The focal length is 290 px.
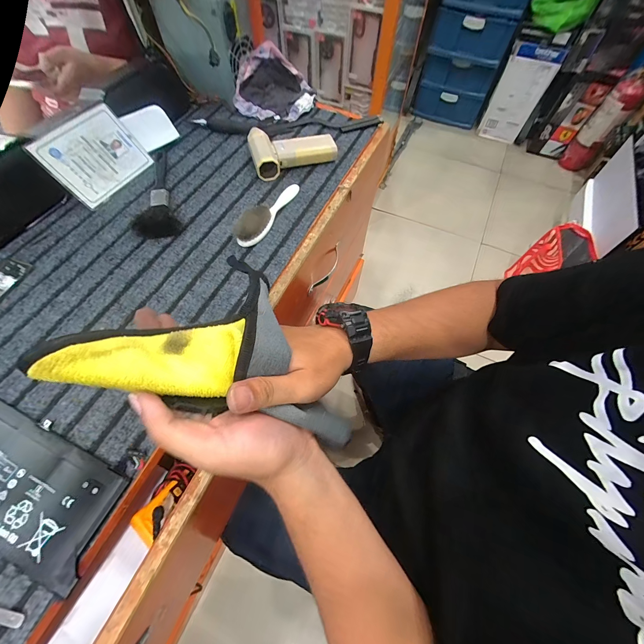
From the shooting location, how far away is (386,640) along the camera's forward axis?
0.694ft

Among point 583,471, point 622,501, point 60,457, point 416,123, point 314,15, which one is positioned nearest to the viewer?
point 622,501

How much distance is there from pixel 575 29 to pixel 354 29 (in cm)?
136.1

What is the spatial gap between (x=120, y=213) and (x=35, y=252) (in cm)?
12.1

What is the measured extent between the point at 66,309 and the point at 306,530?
1.247 feet

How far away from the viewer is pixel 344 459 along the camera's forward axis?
3.197ft

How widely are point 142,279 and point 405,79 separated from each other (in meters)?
2.05

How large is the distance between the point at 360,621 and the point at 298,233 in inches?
16.49

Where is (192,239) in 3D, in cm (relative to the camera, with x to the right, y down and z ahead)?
(-18.7, -11.9, 41.6)

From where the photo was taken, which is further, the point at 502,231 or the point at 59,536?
the point at 502,231

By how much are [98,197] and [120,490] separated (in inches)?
16.44

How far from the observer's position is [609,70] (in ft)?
4.71

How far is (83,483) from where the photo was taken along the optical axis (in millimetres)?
268

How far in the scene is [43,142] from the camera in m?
0.39

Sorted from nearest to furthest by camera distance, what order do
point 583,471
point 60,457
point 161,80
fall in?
point 583,471, point 60,457, point 161,80

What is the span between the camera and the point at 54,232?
16.42 inches

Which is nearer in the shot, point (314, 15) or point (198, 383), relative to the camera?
point (198, 383)

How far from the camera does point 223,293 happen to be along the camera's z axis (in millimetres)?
376

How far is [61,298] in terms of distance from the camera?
36.4 centimetres

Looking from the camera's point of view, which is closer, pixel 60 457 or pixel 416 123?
pixel 60 457

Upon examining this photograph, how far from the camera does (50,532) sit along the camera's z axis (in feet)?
0.82

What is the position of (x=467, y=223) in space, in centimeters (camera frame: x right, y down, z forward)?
(77.4, -52.4, 153.1)

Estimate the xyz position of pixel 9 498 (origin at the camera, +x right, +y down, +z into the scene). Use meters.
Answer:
(-0.284, 0.161, 0.262)
